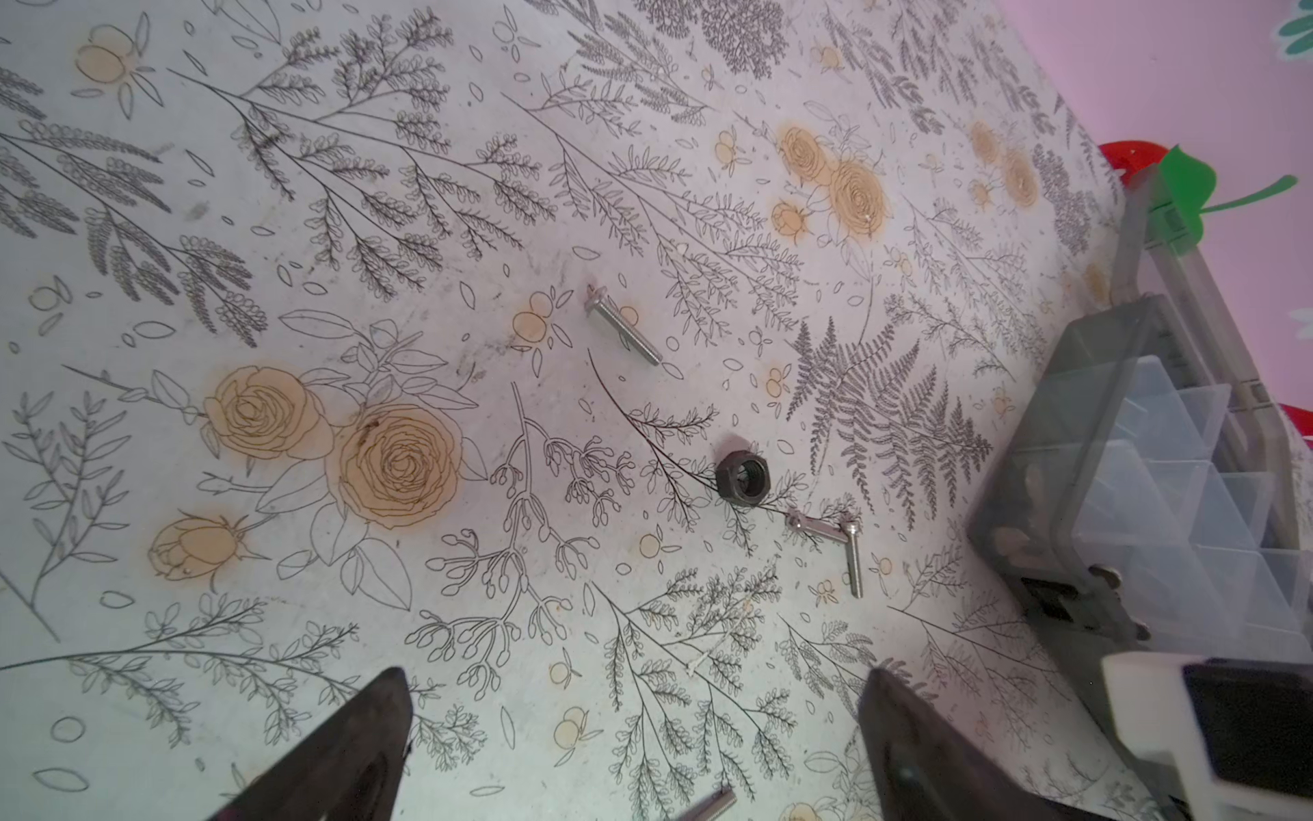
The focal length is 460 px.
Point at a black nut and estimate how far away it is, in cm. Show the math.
Position in the image: (740, 471)
Opposite edges: (715, 478), (769, 478)
Apparent size = 769 − 715 = 54 px
Actual size ≈ 2.4 cm
Distance = focal length × actual size ÷ apparent size = 460 × 2.4 ÷ 54 = 20.4 cm
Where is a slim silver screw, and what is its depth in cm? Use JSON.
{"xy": [599, 303], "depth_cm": 18.2}
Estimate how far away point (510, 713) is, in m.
0.160
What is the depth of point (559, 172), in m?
0.189
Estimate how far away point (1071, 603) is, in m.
0.233
